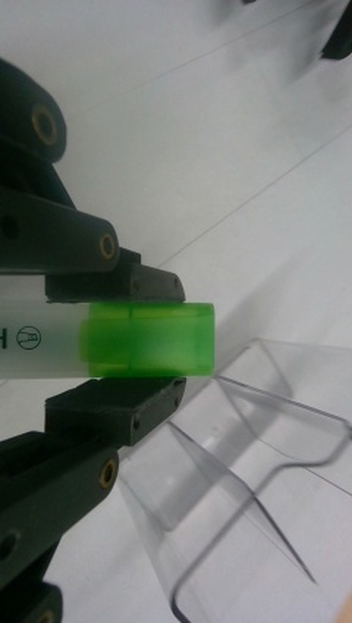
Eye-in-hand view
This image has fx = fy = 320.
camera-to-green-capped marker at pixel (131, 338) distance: 83 millimeters
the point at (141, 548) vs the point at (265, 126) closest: the point at (141, 548)
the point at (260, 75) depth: 219 millimeters
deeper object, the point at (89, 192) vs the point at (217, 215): the point at (217, 215)
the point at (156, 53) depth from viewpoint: 189 millimeters
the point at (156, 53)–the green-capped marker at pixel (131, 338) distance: 192 millimeters
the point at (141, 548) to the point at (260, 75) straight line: 314 millimeters
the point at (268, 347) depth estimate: 221 millimeters
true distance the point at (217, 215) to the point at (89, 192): 80 millimeters
